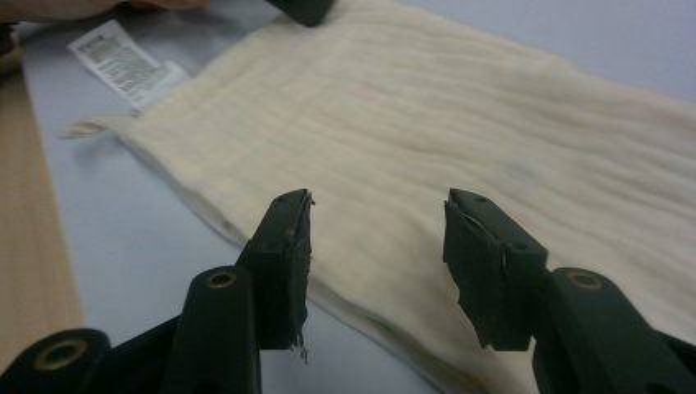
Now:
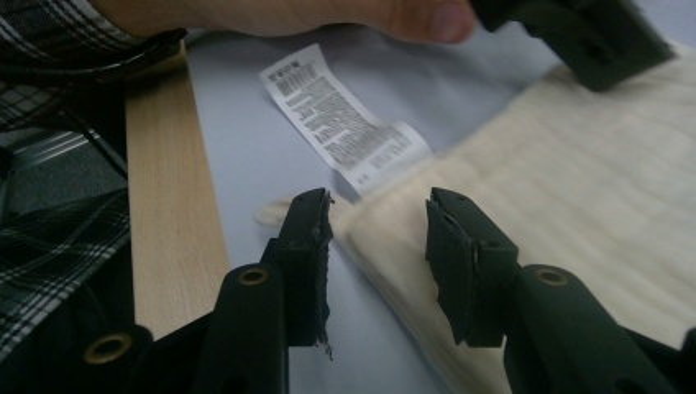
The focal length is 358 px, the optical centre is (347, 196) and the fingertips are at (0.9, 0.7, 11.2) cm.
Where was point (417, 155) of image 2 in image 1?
[176, 77]
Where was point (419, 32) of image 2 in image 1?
[175, 1]
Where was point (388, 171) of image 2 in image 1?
[157, 91]
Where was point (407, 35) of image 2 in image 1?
[168, 1]
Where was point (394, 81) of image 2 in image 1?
[184, 43]
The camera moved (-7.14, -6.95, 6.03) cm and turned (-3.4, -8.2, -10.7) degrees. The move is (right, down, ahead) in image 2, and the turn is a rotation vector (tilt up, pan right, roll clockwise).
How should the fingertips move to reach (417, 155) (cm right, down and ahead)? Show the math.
Match in image 1: (176, 77)
Lens distortion: small
Corrected for the turn = (176, 77) rotated by (3.4, 8.2, 10.7) degrees = (258, 35)
Shift in x = 258 - 417 = -159 px
Pixels from centre = 258 - 347 = -89 px
Depth = (focal length × move right - pixels from centre × move ahead) / shift = (358 × (-7.14) - (-89) × 6.03) / (-159) = (-2556.12 - (-536.67)) / (-159) = -2019.45 / (-159) = 12.7 cm
Right of the camera = (x - centre x) × depth / focal length = (417 - 347) × 12.7 / 358 = 2.5 cm
Down from the camera = (y - centre y) × depth / focal length = (155 - 196) × 12.7 / 358 = -1.5 cm
From the fingertips = (right, down, depth) - fingertips = (2.5, -1.5, 12.7) - (0.9, 0.7, 11.2) = (1.6, -2.2, 1.5) cm
Between the fingers? no
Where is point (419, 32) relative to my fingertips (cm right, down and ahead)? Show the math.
Match in image 1: (175, 1)
Lens distortion: small
Corrected for the turn = (175, 1) rotated by (3.4, 8.2, 10.7) degrees = (269, -41)
Shift in x = 269 - 419 = -150 px
Pixels from centre = 269 - 347 = -78 px
Depth = (focal length × move right - pixels from centre × move ahead) / shift = (358 × (-7.14) - (-78) × 6.03) / (-150) = (-2556.12 - (-470.34)) / (-150) = -2085.78 / (-150) = 13.9 cm
Right of the camera = (x - centre x) × depth / focal length = (419 - 347) × 13.9 / 358 = 2.8 cm
Down from the camera = (y - centre y) × depth / focal length = (32 - 196) × 13.9 / 358 = -6.4 cm
From the fingertips = (right, down, depth) - fingertips = (2.8, -6.4, 13.9) - (0.9, 0.7, 11.2) = (1.9, -7.1, 2.7) cm
Between the fingers? no
